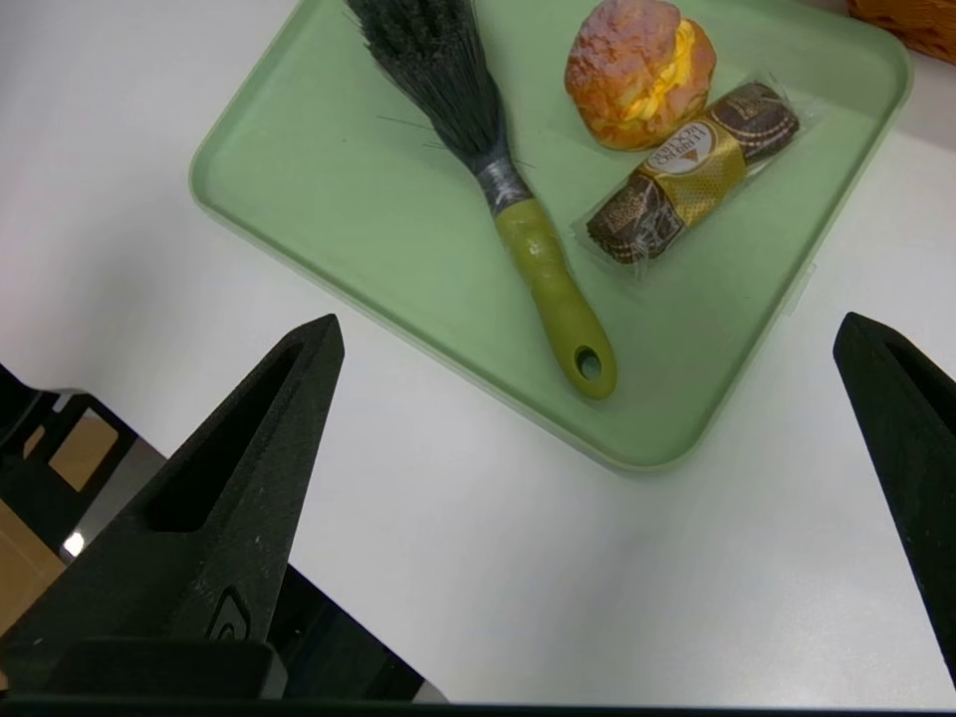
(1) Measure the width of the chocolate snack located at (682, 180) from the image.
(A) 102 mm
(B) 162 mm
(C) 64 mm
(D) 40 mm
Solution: D
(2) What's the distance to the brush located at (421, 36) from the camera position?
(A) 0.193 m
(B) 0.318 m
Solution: B
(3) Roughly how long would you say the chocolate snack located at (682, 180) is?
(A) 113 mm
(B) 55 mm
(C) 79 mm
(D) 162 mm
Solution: A
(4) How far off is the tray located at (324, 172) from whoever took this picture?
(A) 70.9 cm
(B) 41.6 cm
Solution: B
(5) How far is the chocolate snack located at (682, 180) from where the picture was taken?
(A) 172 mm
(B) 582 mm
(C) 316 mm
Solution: C
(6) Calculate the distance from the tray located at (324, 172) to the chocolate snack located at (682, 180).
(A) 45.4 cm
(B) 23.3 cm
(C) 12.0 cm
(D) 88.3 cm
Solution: B
